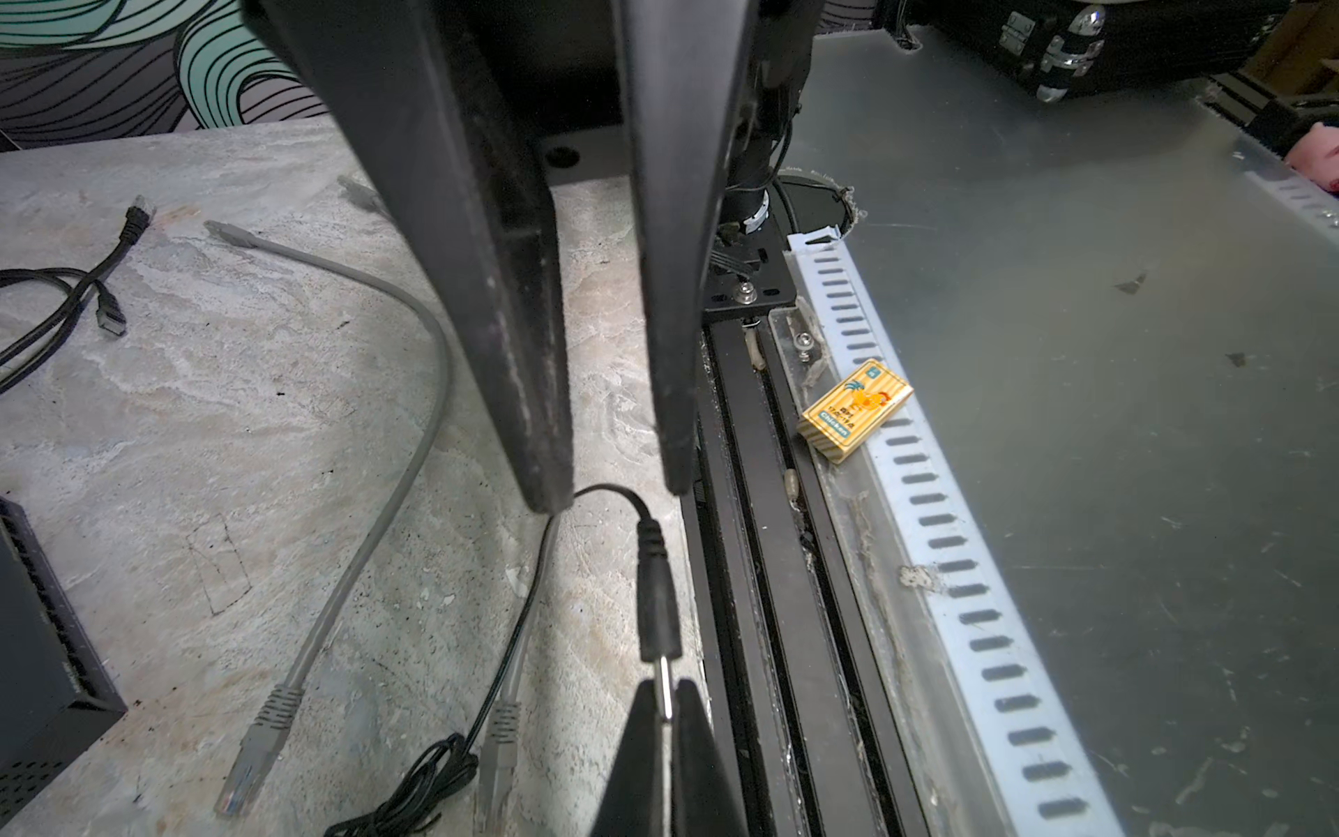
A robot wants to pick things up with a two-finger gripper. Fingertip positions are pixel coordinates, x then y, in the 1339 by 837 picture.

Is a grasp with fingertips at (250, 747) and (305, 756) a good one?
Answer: No

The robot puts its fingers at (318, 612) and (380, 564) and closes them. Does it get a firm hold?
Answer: No

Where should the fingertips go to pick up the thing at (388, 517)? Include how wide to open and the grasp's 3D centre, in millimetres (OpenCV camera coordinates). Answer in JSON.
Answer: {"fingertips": [[329, 581], [376, 589]], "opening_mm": 26, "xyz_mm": [-152, 72, 233]}

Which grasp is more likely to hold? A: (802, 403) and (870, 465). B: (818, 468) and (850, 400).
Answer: A

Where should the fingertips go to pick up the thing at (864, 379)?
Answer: [[811, 393], [884, 455]]

